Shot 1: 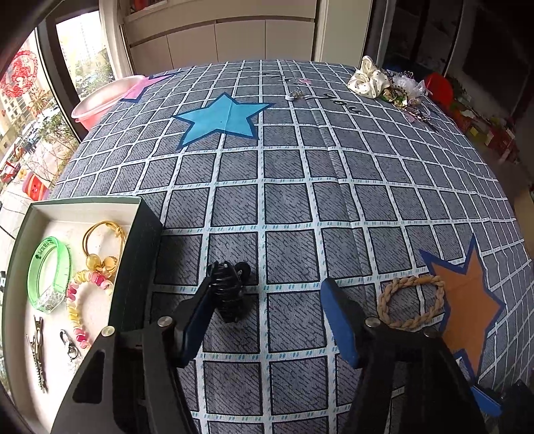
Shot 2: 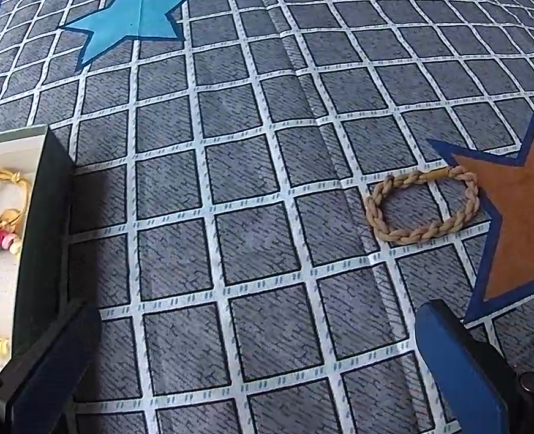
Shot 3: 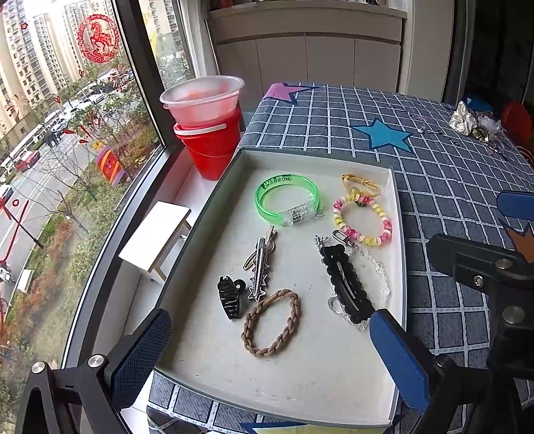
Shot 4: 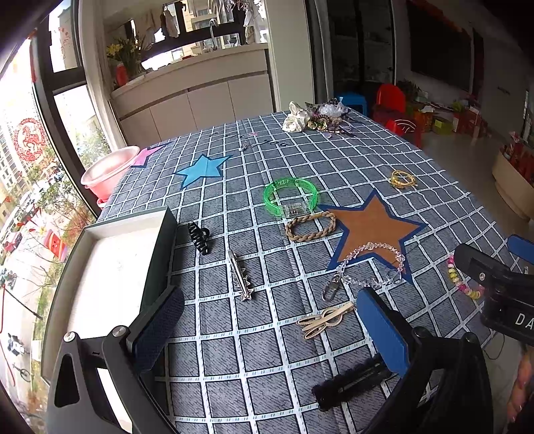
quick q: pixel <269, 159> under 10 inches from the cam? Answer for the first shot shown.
yes
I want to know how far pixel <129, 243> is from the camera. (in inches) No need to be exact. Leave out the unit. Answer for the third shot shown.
31
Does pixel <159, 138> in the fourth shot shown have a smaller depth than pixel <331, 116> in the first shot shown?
no
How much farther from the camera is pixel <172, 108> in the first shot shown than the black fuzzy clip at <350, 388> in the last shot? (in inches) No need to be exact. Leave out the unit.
5
